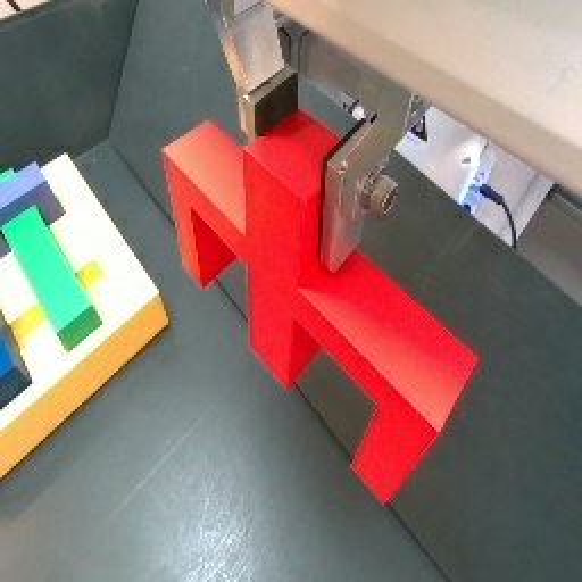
Estimate the distance between the camera and the point at (123, 82). (Unit: cm)
The point at (123, 82) sits about 53.6cm away.

Estimate the distance between the camera and the point at (499, 85). (Unit: cm)
The point at (499, 85) sits about 6.2cm away.

Estimate the distance between the camera and the point at (358, 287). (Unit: cm)
The point at (358, 287) sits about 14.3cm away.

Estimate the distance between the camera and the point at (194, 57). (Unit: cm)
The point at (194, 57) sits about 45.5cm away.

Estimate the distance between the camera and the point at (135, 51). (Unit: cm)
The point at (135, 51) sits about 51.8cm away.

Estimate the distance between the camera and the point at (223, 383). (Unit: cm)
The point at (223, 383) sits about 40.0cm away.

What depth would a depth sensor at the camera report for the point at (85, 503)? (Unit: cm)
Looks like 34.1cm.

